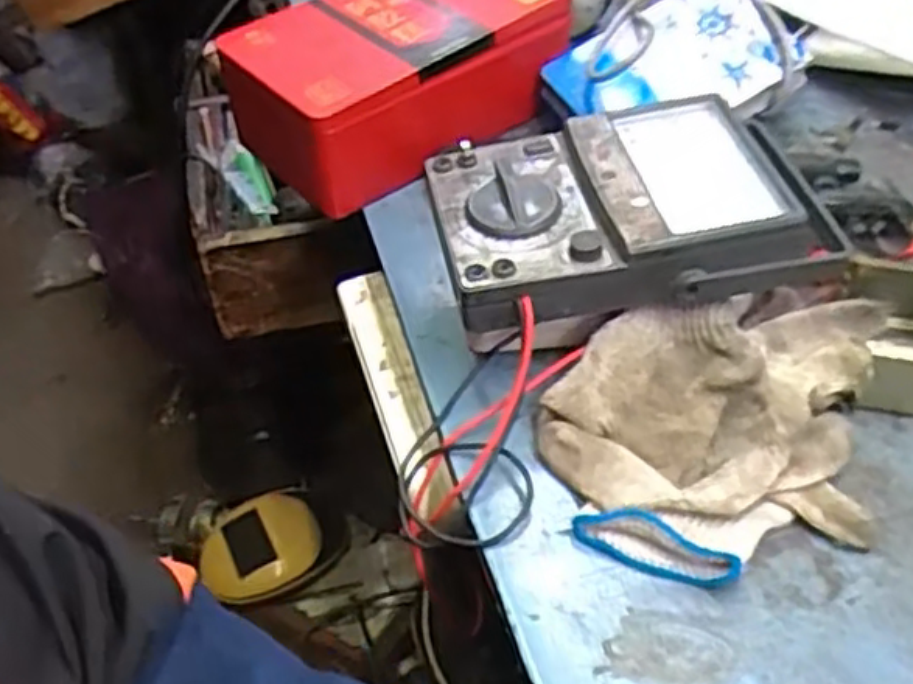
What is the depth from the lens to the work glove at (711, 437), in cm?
44.3
